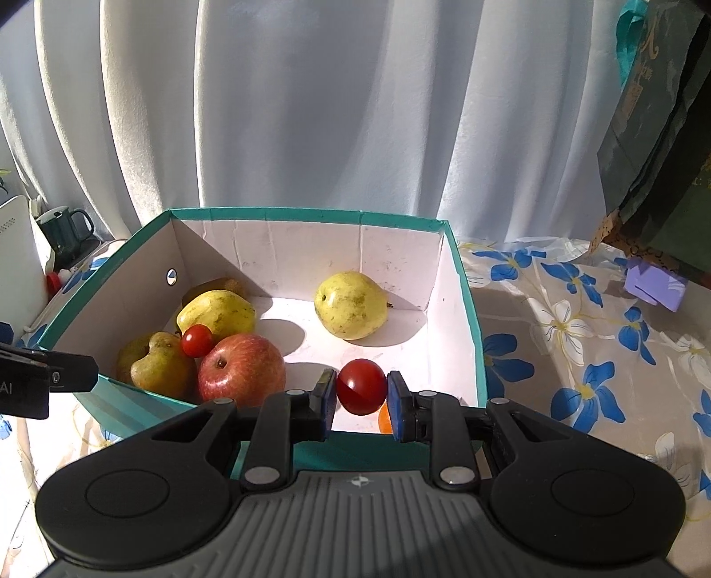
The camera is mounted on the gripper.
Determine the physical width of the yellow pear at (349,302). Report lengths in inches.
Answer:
2.5 inches.
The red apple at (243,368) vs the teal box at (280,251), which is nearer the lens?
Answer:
The red apple.
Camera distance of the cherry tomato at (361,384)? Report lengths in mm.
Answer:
132 millimetres.
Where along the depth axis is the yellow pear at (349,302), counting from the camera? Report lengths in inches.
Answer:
11.2 inches.
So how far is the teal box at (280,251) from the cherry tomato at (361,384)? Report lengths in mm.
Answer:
221 millimetres.
